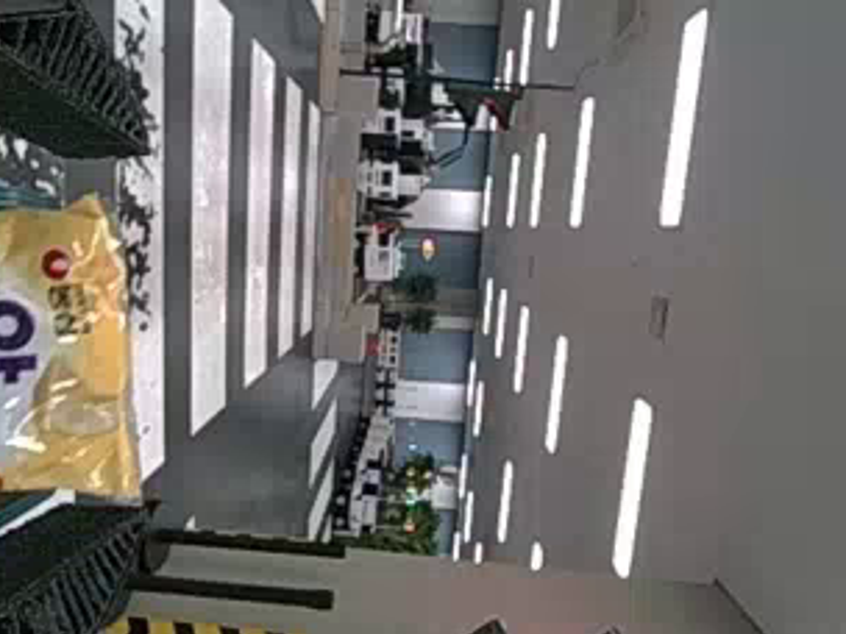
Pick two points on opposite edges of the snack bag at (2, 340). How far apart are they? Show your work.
True size: about 15.7 cm
Edge pixels: (2, 212), (2, 488)
Size in the image = 488 - 212 = 276 px
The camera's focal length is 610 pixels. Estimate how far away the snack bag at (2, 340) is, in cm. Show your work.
Distance from the camera = focal length * true size / size in the image = 610 * 15.7 / 276 = 34.7 cm
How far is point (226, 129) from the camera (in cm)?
334.4
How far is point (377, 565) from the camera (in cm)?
293.2
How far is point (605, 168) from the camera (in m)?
5.36
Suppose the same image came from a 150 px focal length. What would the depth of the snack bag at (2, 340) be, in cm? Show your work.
Distance from the camera = focal length * true size / size in the image = 150 * 15.7 / 276 = 8.5 cm
